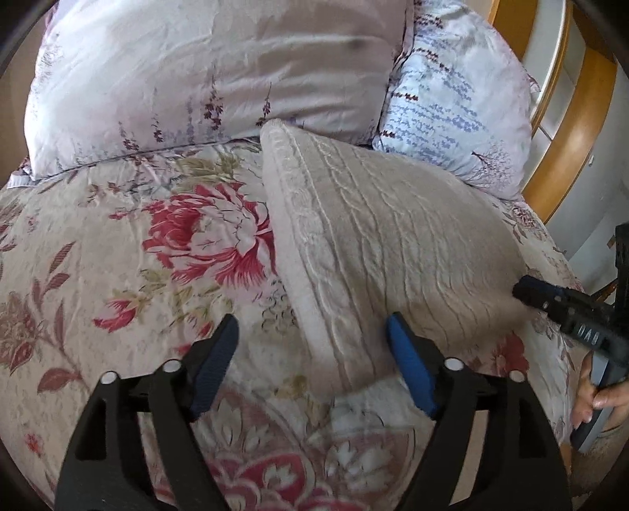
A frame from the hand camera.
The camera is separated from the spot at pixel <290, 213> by 12.5 centimeters.
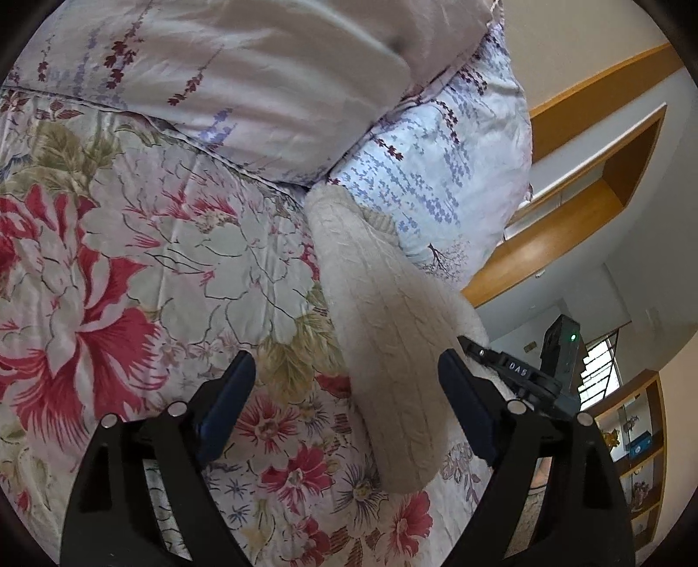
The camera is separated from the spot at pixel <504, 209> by 40.1 centimeters.
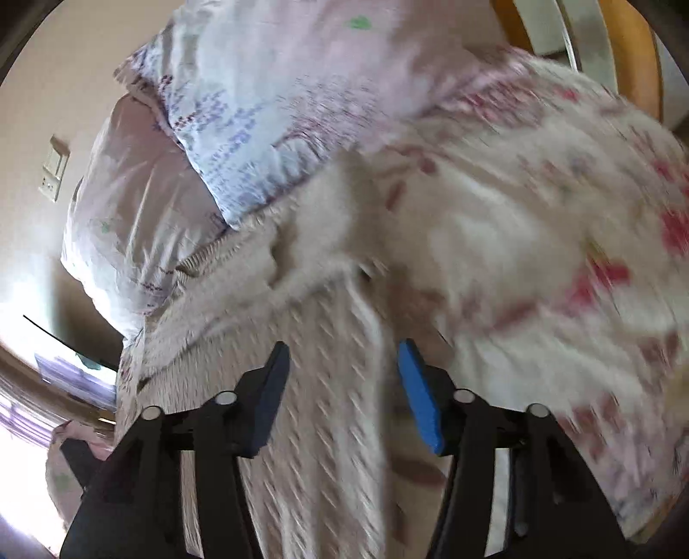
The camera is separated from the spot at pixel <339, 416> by 13.8 centimeters.
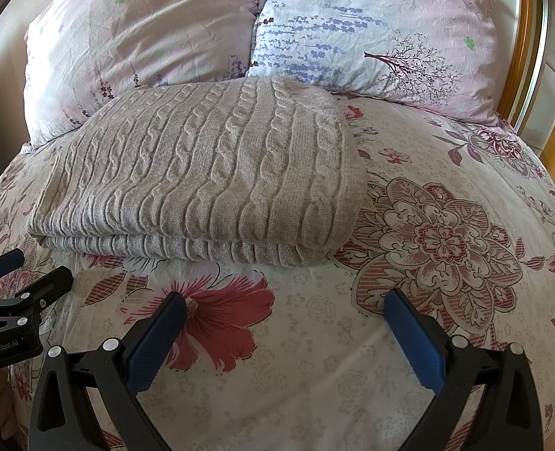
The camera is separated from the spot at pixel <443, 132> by 23.3 centimeters.
